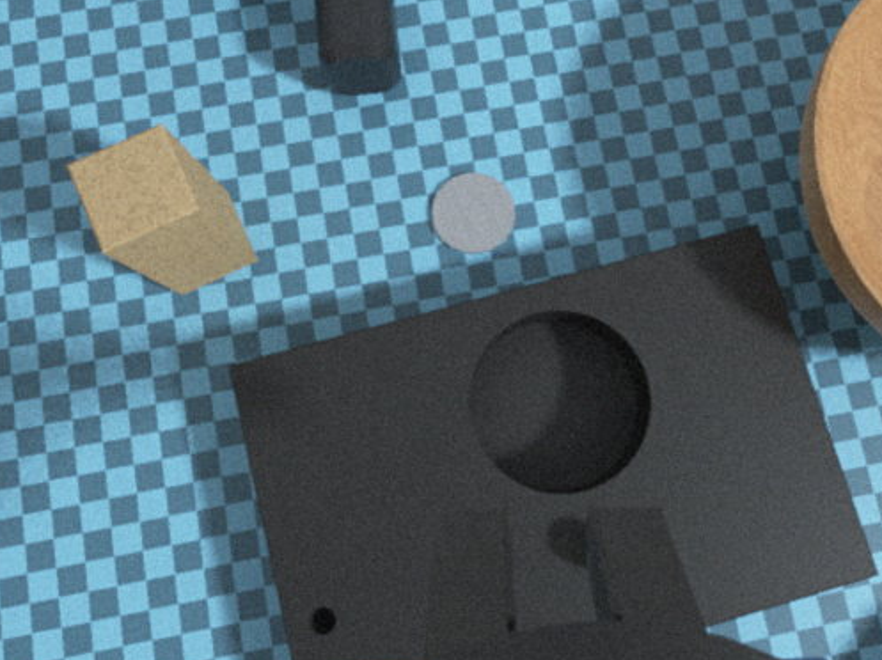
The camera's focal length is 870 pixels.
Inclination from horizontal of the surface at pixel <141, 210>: 0 degrees
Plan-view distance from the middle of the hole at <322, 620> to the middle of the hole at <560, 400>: 84 millimeters
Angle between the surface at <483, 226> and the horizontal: 0 degrees
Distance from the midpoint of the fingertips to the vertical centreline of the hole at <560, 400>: 30 millimeters
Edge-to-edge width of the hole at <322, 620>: 7 millimeters
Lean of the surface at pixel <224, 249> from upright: 0 degrees
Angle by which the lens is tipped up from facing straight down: 8 degrees
